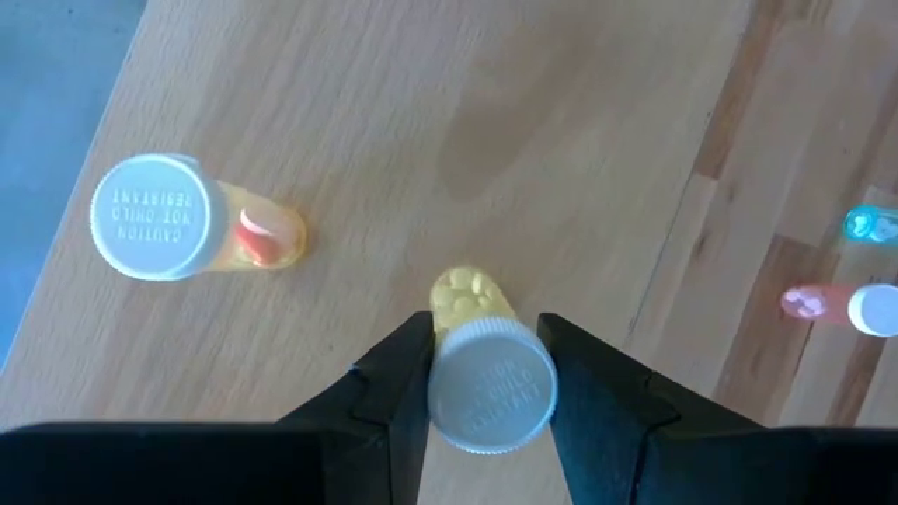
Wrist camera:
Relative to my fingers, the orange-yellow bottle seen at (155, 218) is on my left.
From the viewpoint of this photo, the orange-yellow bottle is 91 mm away.
